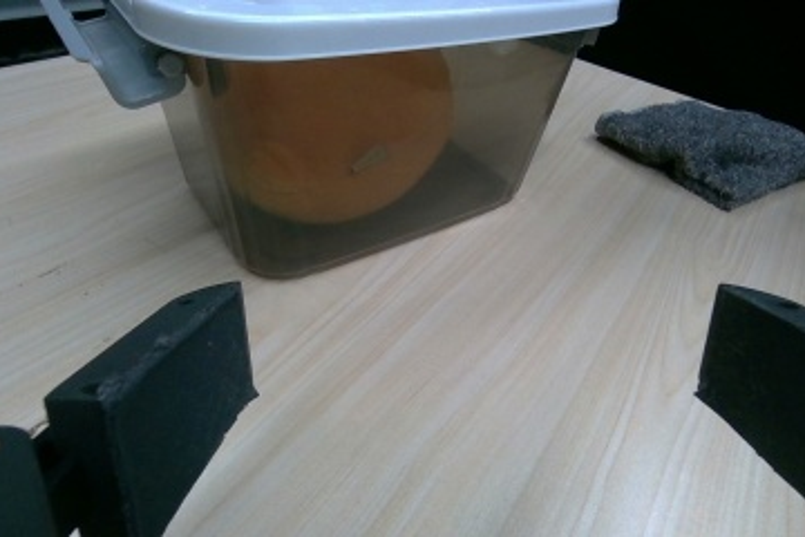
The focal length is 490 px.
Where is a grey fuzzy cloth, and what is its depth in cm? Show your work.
Position in the image: (730, 153)
Opposite edges: (607, 112), (796, 182)
Apparent size = √((796 - 607)² + (182 - 112)²) = 202 px
Real size ≈ 16.7 cm
Distance = focal length × real size / apparent size = 490 × 16.7 / 202 = 40.5 cm
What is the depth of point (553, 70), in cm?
26.6
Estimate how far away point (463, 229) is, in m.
0.307
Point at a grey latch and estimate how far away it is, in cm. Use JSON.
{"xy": [139, 70], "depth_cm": 17.8}
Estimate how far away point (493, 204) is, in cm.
32.0
